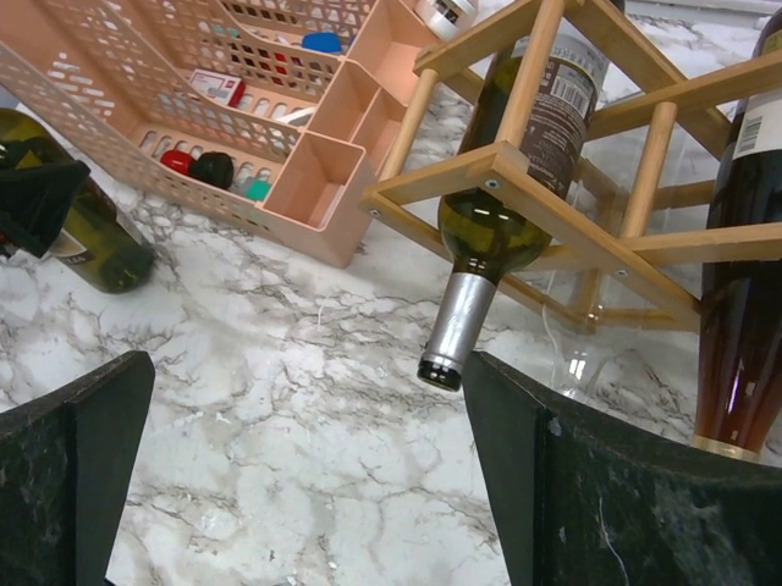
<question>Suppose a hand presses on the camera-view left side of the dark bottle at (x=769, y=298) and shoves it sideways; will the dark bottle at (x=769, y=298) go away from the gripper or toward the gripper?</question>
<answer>away from the gripper</answer>
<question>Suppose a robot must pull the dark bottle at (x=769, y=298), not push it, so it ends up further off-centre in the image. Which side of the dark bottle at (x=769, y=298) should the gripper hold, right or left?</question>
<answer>right</answer>
